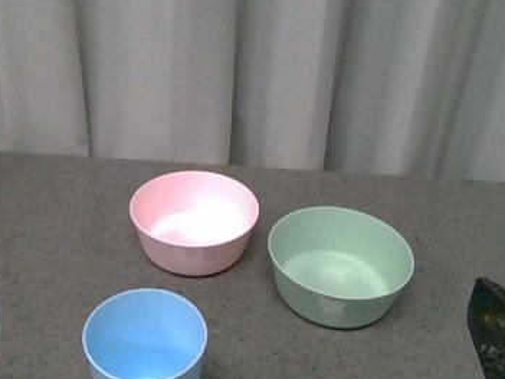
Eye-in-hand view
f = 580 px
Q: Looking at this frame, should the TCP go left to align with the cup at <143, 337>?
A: Yes.
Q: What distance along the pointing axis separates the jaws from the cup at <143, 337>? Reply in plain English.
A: Moving straight along its axis, the tool tip reaches the level of the cup at <143, 337> after 21.1 centimeters.
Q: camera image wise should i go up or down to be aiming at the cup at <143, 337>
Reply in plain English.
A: For pointing at the cup at <143, 337>, the required shift in the wrist image is down.
